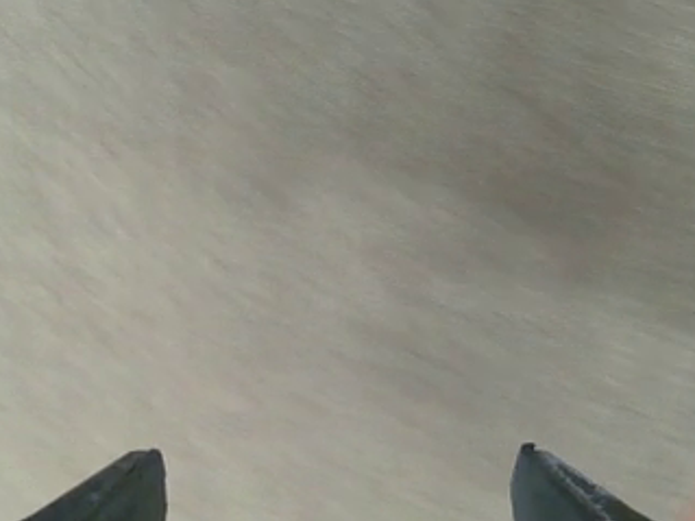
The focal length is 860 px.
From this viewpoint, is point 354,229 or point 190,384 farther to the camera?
point 190,384

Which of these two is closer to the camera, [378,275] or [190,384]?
[378,275]

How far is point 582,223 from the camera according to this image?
0.173m

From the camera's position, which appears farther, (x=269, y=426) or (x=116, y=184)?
(x=269, y=426)

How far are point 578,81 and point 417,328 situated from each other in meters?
0.065

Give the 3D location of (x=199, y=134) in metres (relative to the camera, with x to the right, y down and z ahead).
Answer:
(-0.031, -0.026, 0.185)

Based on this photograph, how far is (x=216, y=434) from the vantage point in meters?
0.229

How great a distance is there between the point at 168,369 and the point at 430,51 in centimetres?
10.8

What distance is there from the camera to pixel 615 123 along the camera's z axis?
0.530 ft

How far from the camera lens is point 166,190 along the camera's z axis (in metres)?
0.195

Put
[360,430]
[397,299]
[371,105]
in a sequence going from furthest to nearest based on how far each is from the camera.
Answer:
[360,430] > [397,299] > [371,105]

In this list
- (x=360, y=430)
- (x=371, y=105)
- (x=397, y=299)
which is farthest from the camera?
(x=360, y=430)

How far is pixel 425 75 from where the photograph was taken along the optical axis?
0.547 feet

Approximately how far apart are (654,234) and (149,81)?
10.7 cm

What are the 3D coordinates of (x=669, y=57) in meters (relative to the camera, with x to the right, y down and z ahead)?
(0.056, -0.035, 0.154)

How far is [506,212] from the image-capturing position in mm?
176

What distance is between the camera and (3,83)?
19.2cm

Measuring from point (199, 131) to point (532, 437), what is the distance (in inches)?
4.09

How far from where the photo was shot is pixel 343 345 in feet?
0.667

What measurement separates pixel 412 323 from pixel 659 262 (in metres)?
0.054

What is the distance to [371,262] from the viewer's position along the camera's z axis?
0.623 feet

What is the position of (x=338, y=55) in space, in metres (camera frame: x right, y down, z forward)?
(-0.002, -0.039, 0.169)

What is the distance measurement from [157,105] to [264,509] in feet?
0.387
